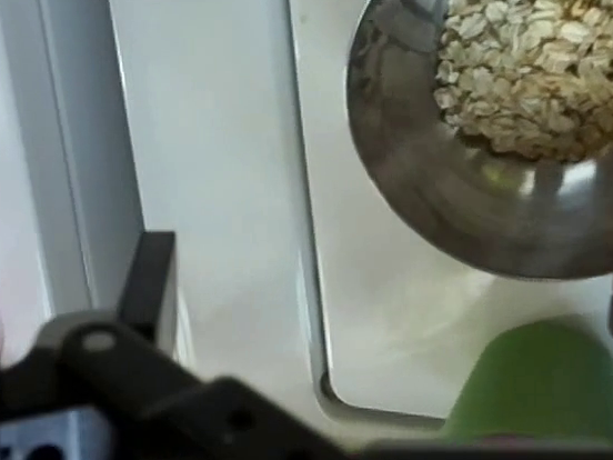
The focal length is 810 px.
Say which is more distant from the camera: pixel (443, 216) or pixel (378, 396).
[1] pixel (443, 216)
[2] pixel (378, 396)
[2]

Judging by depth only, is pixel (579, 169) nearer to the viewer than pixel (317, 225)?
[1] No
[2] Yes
[2]

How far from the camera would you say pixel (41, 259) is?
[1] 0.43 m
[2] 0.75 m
[1]

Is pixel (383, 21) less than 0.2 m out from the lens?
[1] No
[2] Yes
[1]

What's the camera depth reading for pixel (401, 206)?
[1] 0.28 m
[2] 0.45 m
[1]

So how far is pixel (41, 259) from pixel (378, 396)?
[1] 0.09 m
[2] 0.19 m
[2]

